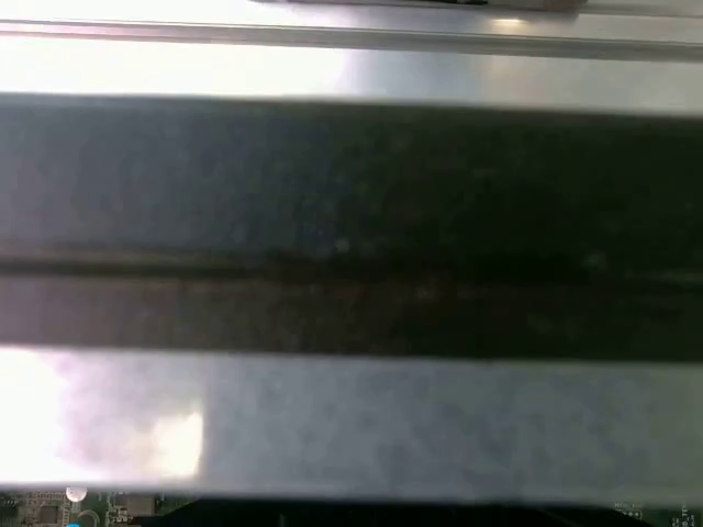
Query: Report the depth value at the spot at pixel 380,46.
Result: 20.2 centimetres.
Query: If I'm looking through this camera, how far away is the spot at pixel 249,31?
Result: 20.2 centimetres.
Query: Find the distance between the spot at pixel 499,30 and the camera.
Result: 20.3 centimetres.
Query: Please determine how far apart the spot at pixel 499,30 and the spot at pixel 203,22 are.
Result: 13.8 centimetres.
Query: Estimate the distance that separates the spot at pixel 182,42 and the spot at pixel 249,31.
Result: 3.2 centimetres.
